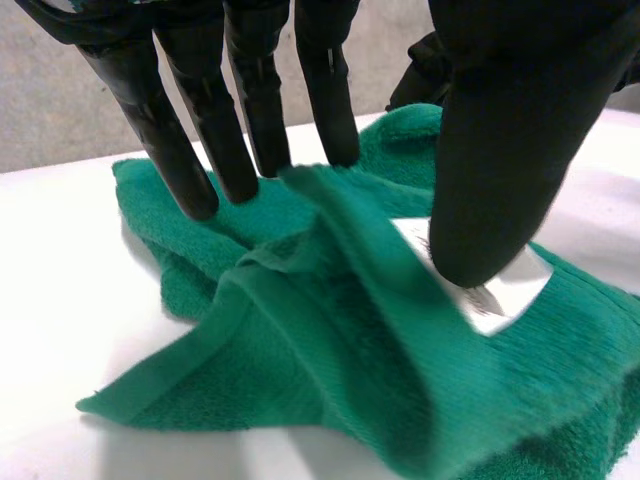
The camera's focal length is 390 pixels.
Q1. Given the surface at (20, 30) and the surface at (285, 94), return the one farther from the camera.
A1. The surface at (285, 94).

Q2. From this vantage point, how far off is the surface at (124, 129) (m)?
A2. Around 0.630 meters.

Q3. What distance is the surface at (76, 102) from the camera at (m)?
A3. Around 0.589 meters.

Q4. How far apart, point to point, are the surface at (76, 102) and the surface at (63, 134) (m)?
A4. Around 0.054 meters.

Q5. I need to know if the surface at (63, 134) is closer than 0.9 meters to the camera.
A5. Yes.

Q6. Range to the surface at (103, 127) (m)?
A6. Around 0.618 meters.

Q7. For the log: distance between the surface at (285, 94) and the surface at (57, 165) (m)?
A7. Around 0.393 meters.

